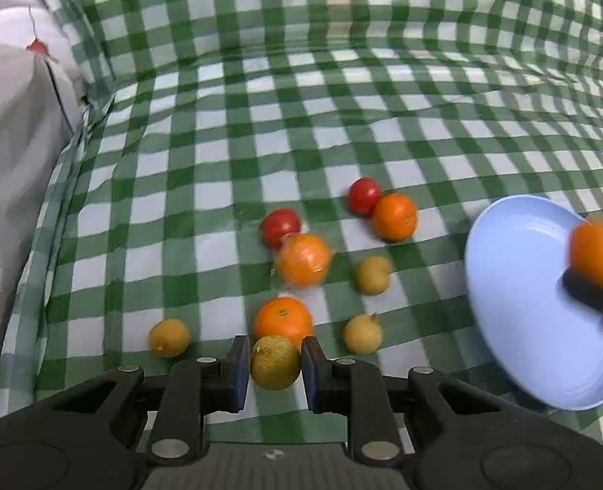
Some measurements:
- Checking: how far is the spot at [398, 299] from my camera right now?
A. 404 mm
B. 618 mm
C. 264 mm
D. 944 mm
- C. 264 mm
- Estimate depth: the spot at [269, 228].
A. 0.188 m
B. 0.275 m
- B. 0.275 m
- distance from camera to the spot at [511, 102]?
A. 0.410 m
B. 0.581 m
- A. 0.410 m
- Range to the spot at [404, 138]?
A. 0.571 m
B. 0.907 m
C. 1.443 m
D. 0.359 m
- D. 0.359 m
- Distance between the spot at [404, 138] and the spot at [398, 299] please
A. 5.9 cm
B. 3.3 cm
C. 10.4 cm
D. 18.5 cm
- D. 18.5 cm
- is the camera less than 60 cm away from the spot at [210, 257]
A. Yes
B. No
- A. Yes
